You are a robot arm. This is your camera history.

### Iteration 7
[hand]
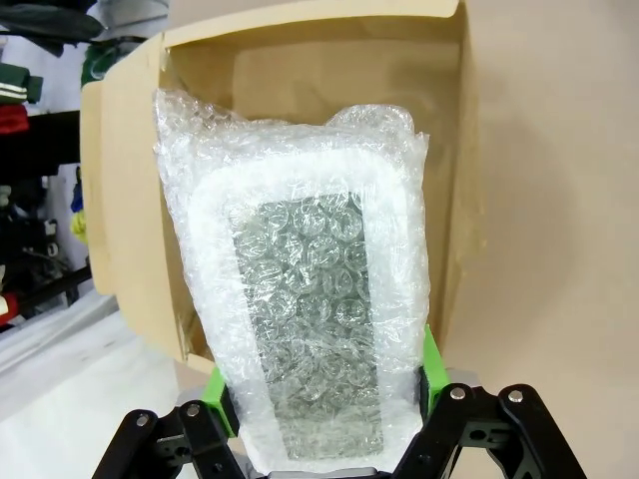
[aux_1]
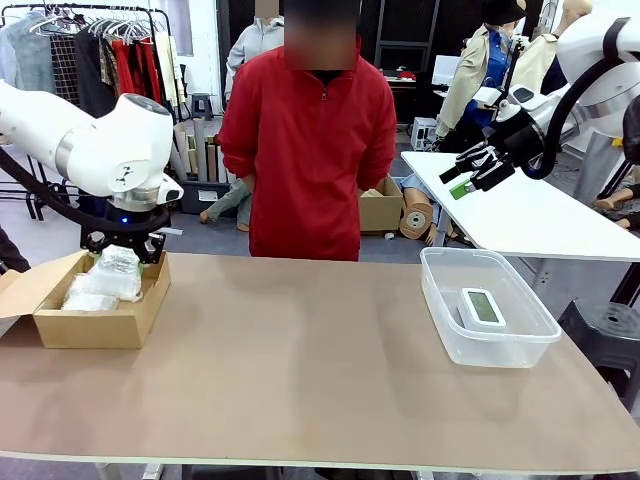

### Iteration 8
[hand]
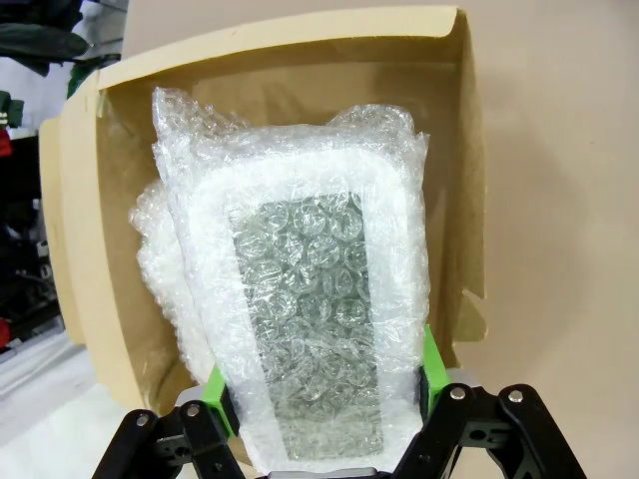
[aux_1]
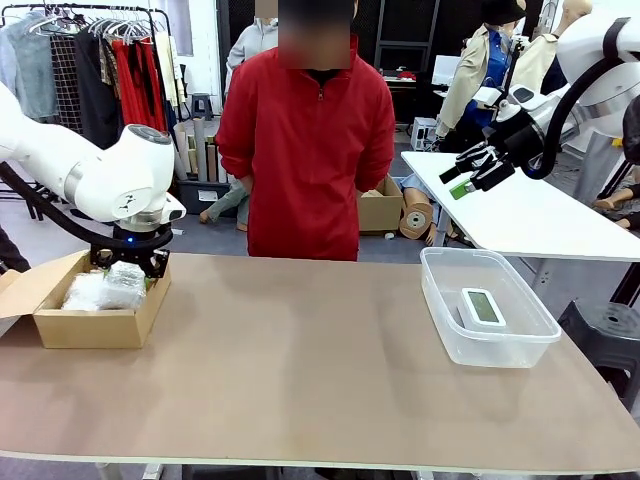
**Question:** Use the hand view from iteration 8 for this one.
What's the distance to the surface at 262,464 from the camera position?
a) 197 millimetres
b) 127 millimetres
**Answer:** b

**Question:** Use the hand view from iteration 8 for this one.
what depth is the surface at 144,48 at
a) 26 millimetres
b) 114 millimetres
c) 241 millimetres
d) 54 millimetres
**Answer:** c

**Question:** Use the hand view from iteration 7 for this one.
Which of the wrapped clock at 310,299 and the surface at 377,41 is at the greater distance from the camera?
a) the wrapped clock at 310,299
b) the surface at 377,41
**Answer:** b

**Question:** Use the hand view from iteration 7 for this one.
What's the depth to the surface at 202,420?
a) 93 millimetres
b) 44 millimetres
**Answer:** a

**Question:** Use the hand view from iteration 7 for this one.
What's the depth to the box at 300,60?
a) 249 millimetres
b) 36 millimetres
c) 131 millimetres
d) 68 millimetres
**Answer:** a

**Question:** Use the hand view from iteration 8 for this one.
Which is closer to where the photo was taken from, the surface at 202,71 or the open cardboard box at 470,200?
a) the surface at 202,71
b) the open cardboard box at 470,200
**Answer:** b

